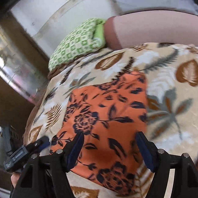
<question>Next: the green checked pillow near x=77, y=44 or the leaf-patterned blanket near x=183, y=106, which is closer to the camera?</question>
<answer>The leaf-patterned blanket.</answer>
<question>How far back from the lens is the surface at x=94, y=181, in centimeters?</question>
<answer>13 cm.</answer>
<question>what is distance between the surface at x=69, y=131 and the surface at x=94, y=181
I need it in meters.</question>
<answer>0.14 m.</answer>
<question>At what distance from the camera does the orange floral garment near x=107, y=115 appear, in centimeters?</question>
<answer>20 cm.</answer>
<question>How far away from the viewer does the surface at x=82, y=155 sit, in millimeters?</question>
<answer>178 mm.</answer>
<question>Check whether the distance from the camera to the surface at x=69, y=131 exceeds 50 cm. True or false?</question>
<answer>False.</answer>
